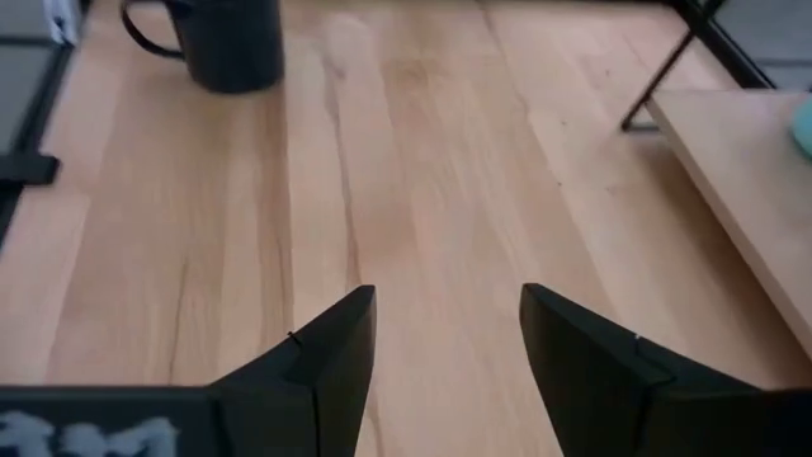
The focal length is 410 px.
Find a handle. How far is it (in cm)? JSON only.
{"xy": [154, 48], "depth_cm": 35.2}
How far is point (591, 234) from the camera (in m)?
0.343
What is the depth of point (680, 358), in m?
0.065
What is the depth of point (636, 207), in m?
0.367
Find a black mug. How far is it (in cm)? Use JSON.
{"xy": [226, 29], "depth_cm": 31.2}
